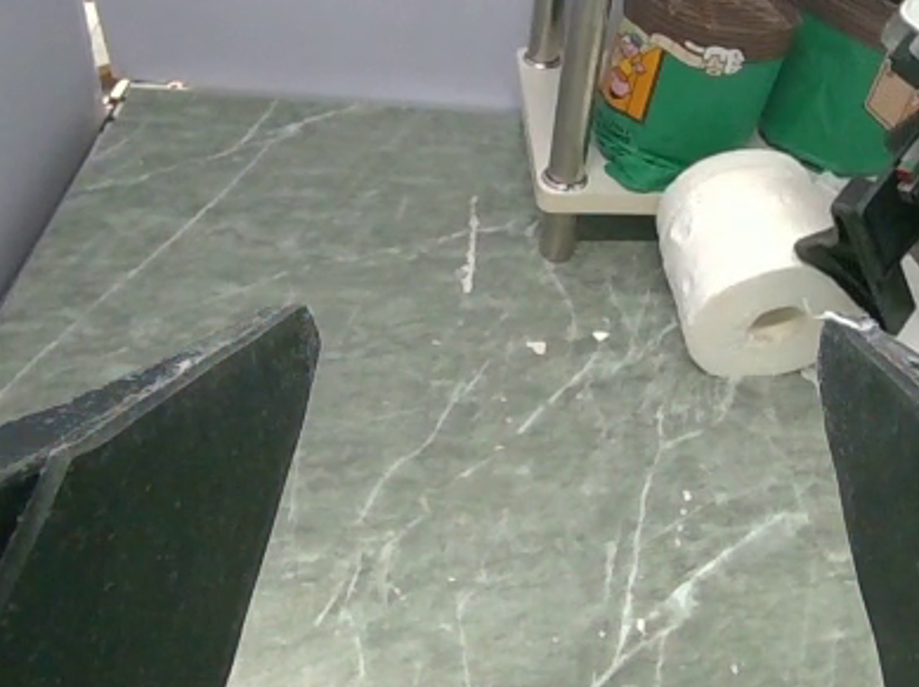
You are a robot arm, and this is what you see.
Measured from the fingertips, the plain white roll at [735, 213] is 42 centimetres away.
